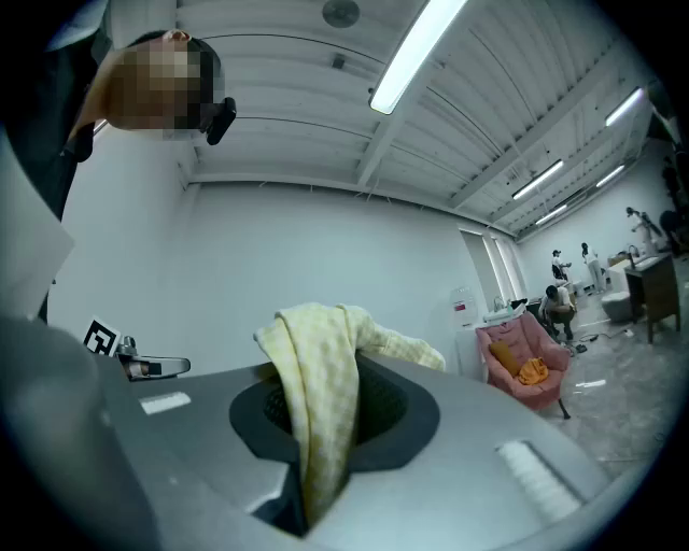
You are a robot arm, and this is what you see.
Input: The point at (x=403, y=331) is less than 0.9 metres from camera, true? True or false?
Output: False.
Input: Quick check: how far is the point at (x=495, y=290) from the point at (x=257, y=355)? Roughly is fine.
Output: Around 4.1 metres, point to point.
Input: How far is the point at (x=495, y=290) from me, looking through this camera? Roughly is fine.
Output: About 2.6 metres from the camera.
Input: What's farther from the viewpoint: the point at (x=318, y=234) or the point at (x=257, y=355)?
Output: The point at (x=318, y=234).
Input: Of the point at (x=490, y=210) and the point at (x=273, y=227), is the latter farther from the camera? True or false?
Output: False.
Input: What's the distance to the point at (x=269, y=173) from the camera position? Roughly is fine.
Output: I'd estimate 1.5 metres.
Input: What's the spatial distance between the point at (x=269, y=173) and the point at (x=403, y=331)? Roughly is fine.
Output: It comes to 2.1 metres.
